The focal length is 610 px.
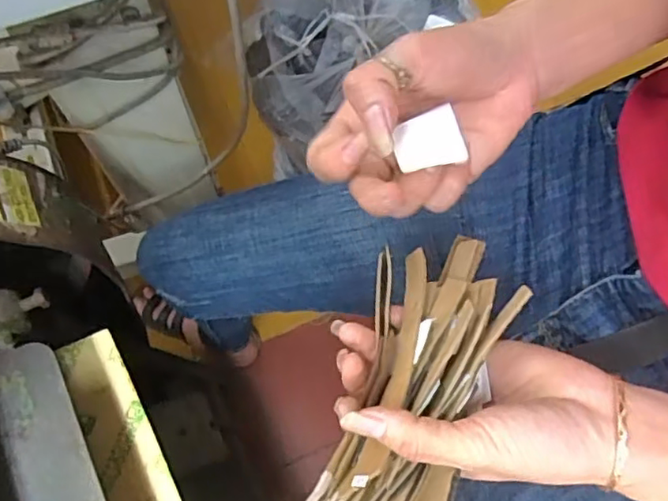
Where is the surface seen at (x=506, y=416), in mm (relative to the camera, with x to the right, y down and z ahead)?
(74, 71, 259)

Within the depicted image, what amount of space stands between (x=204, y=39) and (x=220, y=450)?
61.6 cm

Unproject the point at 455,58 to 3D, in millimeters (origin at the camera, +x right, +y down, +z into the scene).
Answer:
(54, -86, 275)

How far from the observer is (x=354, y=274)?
49.6 centimetres

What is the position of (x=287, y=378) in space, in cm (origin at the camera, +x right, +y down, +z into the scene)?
(-7.8, 21.2, 100.2)

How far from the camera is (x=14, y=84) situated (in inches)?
19.00

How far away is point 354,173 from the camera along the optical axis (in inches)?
11.72

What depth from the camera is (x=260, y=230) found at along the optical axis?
519 mm

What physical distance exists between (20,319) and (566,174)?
0.40 metres

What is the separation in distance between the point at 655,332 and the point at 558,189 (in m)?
0.12

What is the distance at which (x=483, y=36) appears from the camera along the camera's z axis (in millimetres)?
288

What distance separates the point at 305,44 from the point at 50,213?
2.164 feet

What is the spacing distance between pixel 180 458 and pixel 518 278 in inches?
19.52

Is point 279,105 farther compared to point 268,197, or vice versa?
point 279,105

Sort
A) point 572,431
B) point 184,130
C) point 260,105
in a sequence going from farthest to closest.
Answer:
point 260,105 → point 184,130 → point 572,431

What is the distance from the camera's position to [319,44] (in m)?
1.00

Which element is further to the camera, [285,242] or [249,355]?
[249,355]

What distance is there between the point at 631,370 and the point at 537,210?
0.13 metres

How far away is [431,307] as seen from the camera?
1.025 ft

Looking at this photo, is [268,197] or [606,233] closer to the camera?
[606,233]

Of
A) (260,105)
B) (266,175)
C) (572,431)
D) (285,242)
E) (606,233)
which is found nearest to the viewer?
(572,431)

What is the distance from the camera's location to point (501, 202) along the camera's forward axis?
45.4 cm

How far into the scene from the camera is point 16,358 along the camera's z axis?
0.42 m
